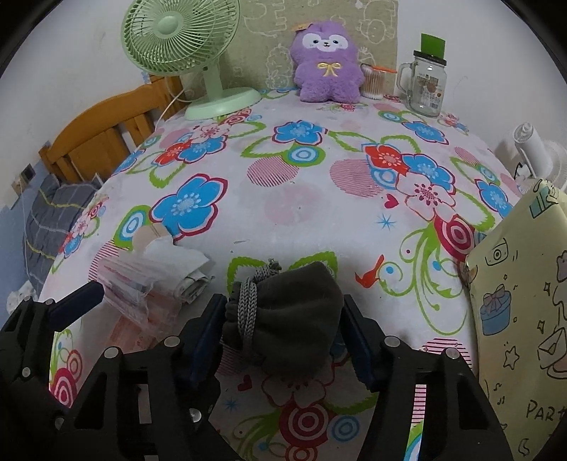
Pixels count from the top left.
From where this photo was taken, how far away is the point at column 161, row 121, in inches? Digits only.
20.7

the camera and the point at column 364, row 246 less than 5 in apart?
no

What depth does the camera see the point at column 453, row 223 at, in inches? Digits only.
6.2

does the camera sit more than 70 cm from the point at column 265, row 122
no

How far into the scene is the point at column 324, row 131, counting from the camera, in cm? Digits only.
26.9

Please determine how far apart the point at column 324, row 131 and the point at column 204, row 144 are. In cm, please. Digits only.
17.2

